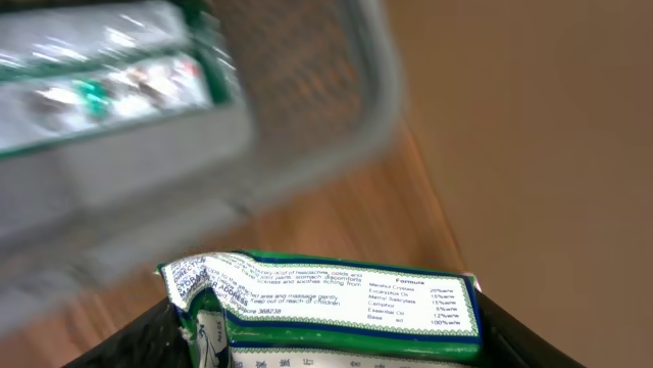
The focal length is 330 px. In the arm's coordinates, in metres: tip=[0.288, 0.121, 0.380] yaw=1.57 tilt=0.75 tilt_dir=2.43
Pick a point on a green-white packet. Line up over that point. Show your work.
Green-white packet: at (268, 323)
Spot straight below the gripper: (324, 302)
Error right in the picture ≈ -0.023 m
Error up in the picture ≈ 0.002 m
Picture right, in the arm's axes = (cos(yaw), sin(yaw)) = (cos(1.57), sin(1.57)) = (0.001, 1.000)
Picture up, in the arm's axes = (-sin(yaw), cos(yaw)) = (-1.000, 0.001)
Move = error right × picture right + error up × picture up = -0.023 × (0.001, 1.000) + 0.002 × (-1.000, 0.001) = (-0.002, -0.023) m
Goal = tip + move = (0.288, 0.121) + (-0.002, -0.023) = (0.286, 0.098) m
Distance to move = √((-0.002)² + (-0.023)²) = 0.023 m
Lined up already (within 0.02 m)? 0.023 ≥ 0.02, so no
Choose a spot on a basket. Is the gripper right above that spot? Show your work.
Basket: at (116, 197)
Spot straight below the gripper: (324, 302)
Error right in the picture ≈ -0.061 m
Error up in the picture ≈ 0.042 m
Picture right, in the arm's axes = (cos(yaw), sin(yaw)) = (cos(1.57), sin(1.57)) = (0.001, 1.000)
Picture up, in the arm's axes = (-sin(yaw), cos(yaw)) = (-1.000, 0.001)
Move = error right × picture right + error up × picture up = -0.061 × (0.001, 1.000) + 0.042 × (-1.000, 0.001) = (-0.042, -0.061) m
Goal = tip + move = (0.288, 0.121) + (-0.042, -0.061) = (0.246, 0.060) m
Distance to move = √((-0.042)² + (-0.061)²) = 0.074 m
Lined up (within 0.02 m)? 0.074 ≥ 0.02, so no
